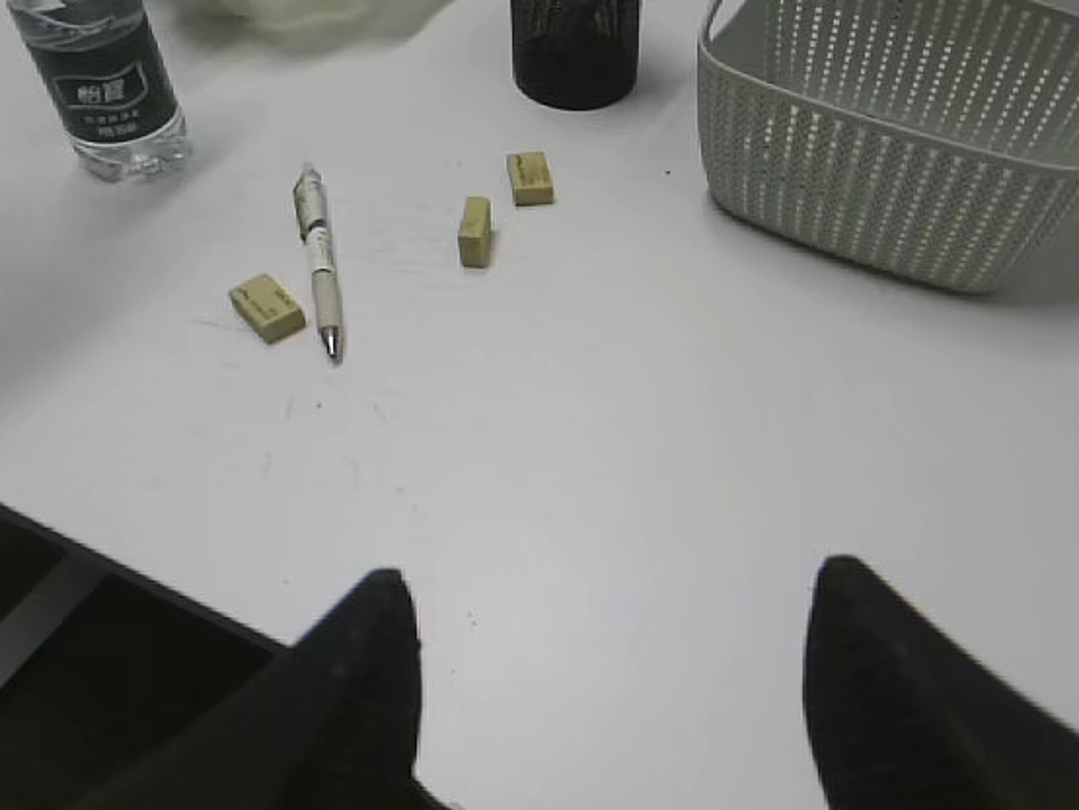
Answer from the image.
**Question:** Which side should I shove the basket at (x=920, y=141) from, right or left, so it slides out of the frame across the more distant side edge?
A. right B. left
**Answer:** A

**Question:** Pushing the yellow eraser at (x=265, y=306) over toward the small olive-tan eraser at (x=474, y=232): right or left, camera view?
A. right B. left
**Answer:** A

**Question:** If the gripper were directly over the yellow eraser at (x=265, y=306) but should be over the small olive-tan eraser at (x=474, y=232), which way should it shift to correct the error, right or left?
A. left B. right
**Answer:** B

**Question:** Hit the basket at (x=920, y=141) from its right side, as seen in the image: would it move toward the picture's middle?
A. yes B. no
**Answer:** A

